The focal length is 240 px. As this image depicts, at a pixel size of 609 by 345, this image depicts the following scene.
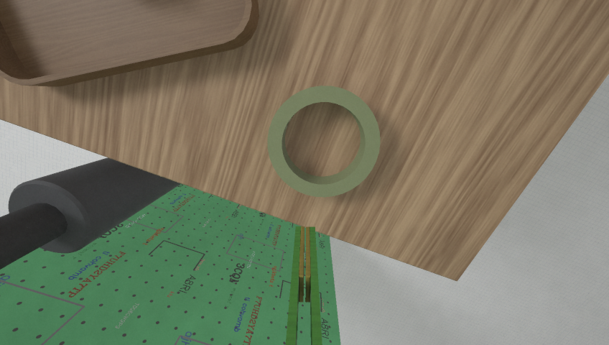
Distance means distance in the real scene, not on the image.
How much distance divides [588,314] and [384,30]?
1.732 metres

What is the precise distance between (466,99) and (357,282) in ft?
3.479

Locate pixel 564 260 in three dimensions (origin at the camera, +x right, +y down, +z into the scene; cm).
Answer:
(112.3, 38.0, 102.0)

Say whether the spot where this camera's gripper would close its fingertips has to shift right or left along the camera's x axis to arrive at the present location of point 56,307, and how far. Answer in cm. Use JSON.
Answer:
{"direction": "left", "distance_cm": 42.3}

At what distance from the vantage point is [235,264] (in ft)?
2.073

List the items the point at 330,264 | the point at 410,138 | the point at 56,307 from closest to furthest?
the point at 410,138 < the point at 56,307 < the point at 330,264

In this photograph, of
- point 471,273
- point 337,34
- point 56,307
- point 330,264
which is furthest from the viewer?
point 471,273

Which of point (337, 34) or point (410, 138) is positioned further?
point (410, 138)

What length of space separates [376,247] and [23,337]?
0.536m

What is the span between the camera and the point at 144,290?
0.483 meters

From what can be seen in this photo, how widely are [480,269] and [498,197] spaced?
42.22 inches

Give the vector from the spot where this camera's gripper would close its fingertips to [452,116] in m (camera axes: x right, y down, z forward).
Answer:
(0.141, -0.091, 0.087)

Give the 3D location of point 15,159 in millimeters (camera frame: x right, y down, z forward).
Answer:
(-1203, -55, 981)

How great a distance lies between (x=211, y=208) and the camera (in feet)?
2.713

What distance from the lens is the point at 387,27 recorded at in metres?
0.205

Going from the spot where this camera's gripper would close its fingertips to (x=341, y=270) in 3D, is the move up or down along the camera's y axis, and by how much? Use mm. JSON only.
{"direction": "down", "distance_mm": 413}

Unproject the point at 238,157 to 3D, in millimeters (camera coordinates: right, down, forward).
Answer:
(-69, -16, 247)

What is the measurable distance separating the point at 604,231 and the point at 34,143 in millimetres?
2358

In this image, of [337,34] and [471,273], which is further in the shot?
[471,273]

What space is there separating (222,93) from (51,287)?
0.513 meters

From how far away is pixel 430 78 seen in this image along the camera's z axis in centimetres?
21.6

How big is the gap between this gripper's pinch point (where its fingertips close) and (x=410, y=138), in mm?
158

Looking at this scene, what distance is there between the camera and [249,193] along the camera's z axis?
0.850 ft

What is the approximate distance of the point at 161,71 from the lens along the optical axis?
0.735 ft

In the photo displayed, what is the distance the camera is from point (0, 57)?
209 mm

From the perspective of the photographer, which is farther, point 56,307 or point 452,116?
point 56,307

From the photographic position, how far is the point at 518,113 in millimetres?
222
